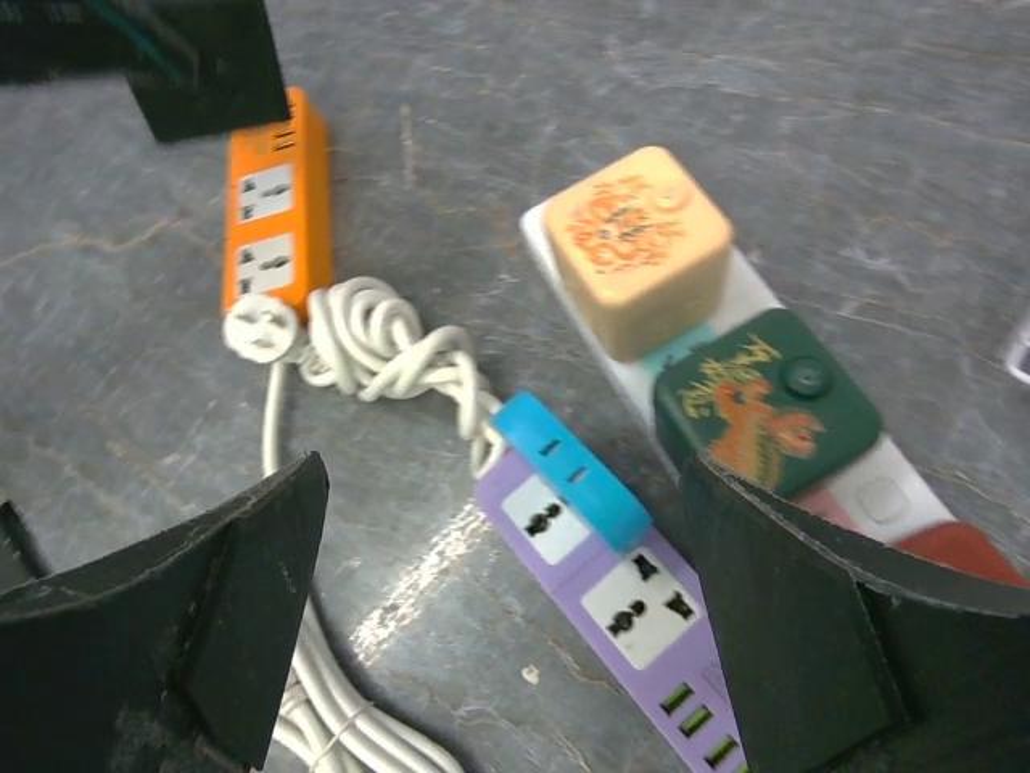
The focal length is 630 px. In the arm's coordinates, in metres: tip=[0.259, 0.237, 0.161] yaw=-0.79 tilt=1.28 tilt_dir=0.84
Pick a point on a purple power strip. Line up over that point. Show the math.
Purple power strip: pixel (634, 604)
Going straight down, the gripper lands at: (563, 550)
Gap right in the picture ≈ 0.027 m
Gap up in the picture ≈ -0.021 m
Picture right, in the arm's axes = (cos(yaw), sin(yaw)) = (cos(-0.79), sin(-0.79)) = (0.704, -0.710)
Picture up, in the arm's axes = (-sin(yaw), cos(yaw)) = (0.710, 0.704)
Move = gap right × picture right + gap up × picture up = 0.027 × (0.704, -0.710) + (-0.021) × (0.710, 0.704) = (0.004, -0.034) m
New position = tip + move = (0.259, 0.237) + (0.004, -0.034) = (0.263, 0.203) m
Length of the move = √(0.004² + (-0.034)²) = 0.034 m
Lined up before moving (within 0.02 m)? 0.034 ≥ 0.02, so no
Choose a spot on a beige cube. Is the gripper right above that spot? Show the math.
Beige cube: pixel (638, 237)
Going straight down, the gripper lands at: (563, 550)
Gap right in the picture ≈ 0.040 m
Gap up in the picture ≈ 0.101 m
Picture right, in the arm's axes = (cos(yaw), sin(yaw)) = (cos(-0.79), sin(-0.79)) = (0.704, -0.710)
Picture up, in the arm's axes = (-sin(yaw), cos(yaw)) = (0.710, 0.704)
Move = gap right × picture right + gap up × picture up = 0.040 × (0.704, -0.710) + 0.101 × (0.710, 0.704) = (0.100, 0.043) m
New position = tip + move = (0.259, 0.237) + (0.100, 0.043) = (0.359, 0.280) m
Length of the move = √(0.100² + 0.043²) = 0.109 m
Lined up (within 0.02 m)? 0.109 ≥ 0.02, so no
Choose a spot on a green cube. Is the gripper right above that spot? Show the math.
Green cube: pixel (760, 398)
Going straight down, the gripper lands at: (563, 550)
Gap right in the picture ≈ 0.072 m
Gap up in the picture ≈ 0.036 m
Picture right, in the arm's axes = (cos(yaw), sin(yaw)) = (cos(-0.79), sin(-0.79)) = (0.704, -0.710)
Picture up, in the arm's axes = (-sin(yaw), cos(yaw)) = (0.710, 0.704)
Move = gap right × picture right + gap up × picture up = 0.072 × (0.704, -0.710) + 0.036 × (0.710, 0.704) = (0.076, -0.026) m
New position = tip + move = (0.259, 0.237) + (0.076, -0.026) = (0.335, 0.211) m
Length of the move = √(0.076² + (-0.026)²) = 0.080 m
Lined up (within 0.02 m)? 0.080 ≥ 0.02, so no
